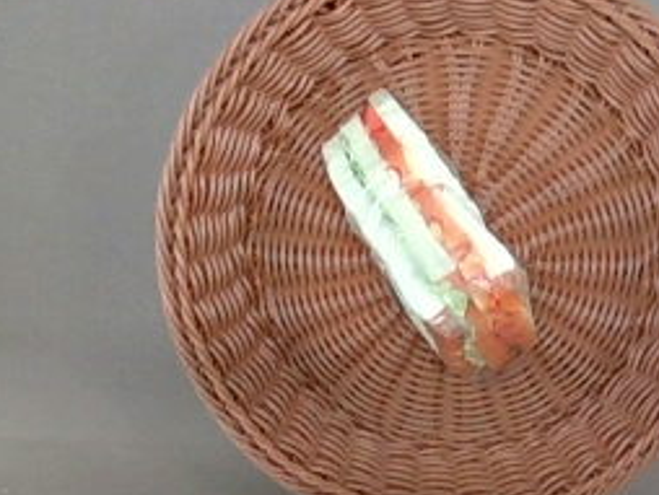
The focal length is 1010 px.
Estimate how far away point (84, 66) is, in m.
0.532
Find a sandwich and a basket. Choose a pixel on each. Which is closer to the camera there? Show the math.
Sandwich: pixel (426, 229), depth ≈ 44.1 cm
Basket: pixel (655, 382), depth ≈ 52.6 cm
Compare the depths: 44.1 < 52.6
Answer: sandwich
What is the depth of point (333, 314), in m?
0.545
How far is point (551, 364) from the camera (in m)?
0.550
